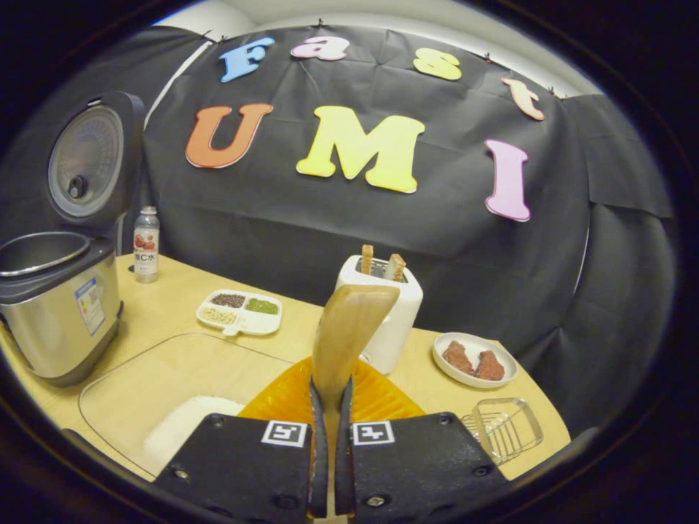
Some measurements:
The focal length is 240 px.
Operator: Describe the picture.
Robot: A gripper holds a wooden utensil over a table with a rice cooker, a toaster, a bottle and dishes of food, in front of a black cloth with colorful letters.
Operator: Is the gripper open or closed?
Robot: The gripper is closed around a wooden utensil.
Operator: Need depth of the tan wooden spoon seen at column 346, row 335 from the camera. Roughly is fine.
Robot: 9 centimeters
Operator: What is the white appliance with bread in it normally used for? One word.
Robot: Toasting
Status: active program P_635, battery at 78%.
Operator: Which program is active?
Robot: Program P_635
